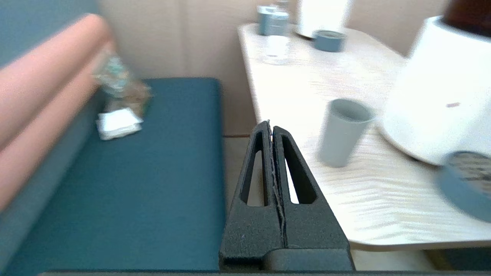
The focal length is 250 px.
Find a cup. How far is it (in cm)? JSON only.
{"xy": [343, 132], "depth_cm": 41.8}
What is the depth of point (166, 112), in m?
1.206
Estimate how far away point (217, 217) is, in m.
0.767
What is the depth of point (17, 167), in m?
0.612
